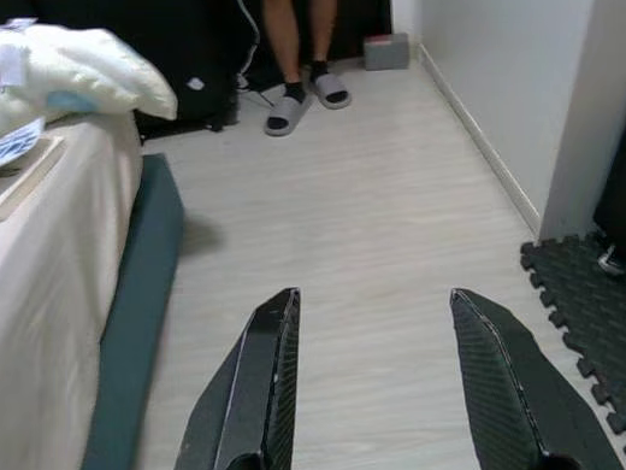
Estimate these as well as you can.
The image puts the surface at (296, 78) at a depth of 169.1 cm.
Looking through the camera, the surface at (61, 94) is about 87.4 cm away.
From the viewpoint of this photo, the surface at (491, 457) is 8.2 cm away.
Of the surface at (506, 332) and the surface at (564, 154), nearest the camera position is the surface at (506, 332).
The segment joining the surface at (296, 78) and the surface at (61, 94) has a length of 94.6 cm.
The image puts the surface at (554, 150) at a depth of 94.8 cm.
